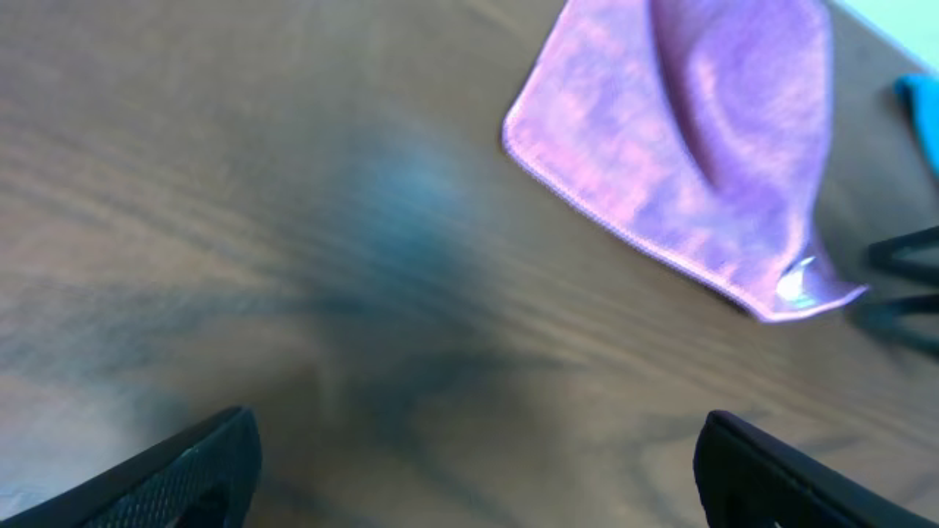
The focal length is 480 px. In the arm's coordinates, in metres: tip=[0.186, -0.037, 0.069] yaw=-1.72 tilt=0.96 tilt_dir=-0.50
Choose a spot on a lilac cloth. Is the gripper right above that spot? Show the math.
Lilac cloth: at (669, 118)
Going straight down, the gripper lands at: (364, 451)
Error right in the image: about 0.176 m
Error up in the image: about 0.206 m
Image right, in the arm's axes = (cos(yaw), sin(yaw)) = (cos(-1.72), sin(-1.72)) = (-0.149, -0.989)
Image up, in the arm's axes = (-sin(yaw), cos(yaw)) = (0.989, -0.149)
Move = error right * image right + error up * image up = 0.176 * (-0.149, -0.989) + 0.206 * (0.989, -0.149) = (0.178, -0.205) m
New position = tip + move = (0.186, -0.037) + (0.178, -0.205) = (0.364, -0.242) m
Distance to move = sqrt(0.178^2 + (-0.205)^2) = 0.271 m
Lined up (within 0.02 m)? 0.271 >= 0.02, so no
